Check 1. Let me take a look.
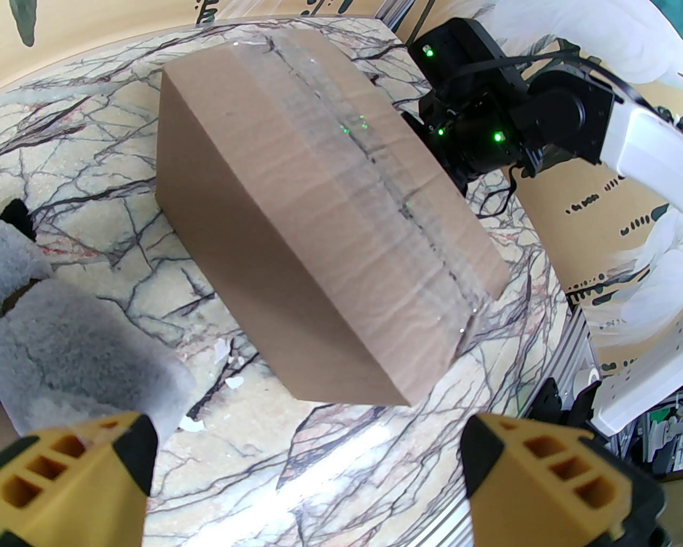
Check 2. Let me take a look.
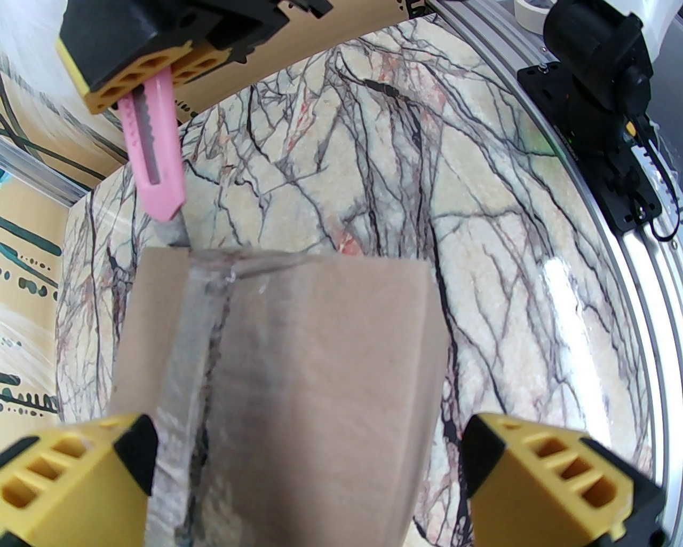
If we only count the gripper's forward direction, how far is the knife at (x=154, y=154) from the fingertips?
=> 7.3 cm.
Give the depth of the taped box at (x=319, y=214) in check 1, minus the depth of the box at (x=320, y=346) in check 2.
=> 6.6 cm.
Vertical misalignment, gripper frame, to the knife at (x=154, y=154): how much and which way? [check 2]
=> Up: 6.3 cm.
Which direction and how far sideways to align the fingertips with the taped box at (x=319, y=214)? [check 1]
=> Right: 1.4 cm.
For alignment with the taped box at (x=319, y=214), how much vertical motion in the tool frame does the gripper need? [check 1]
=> Up: 2.5 cm.
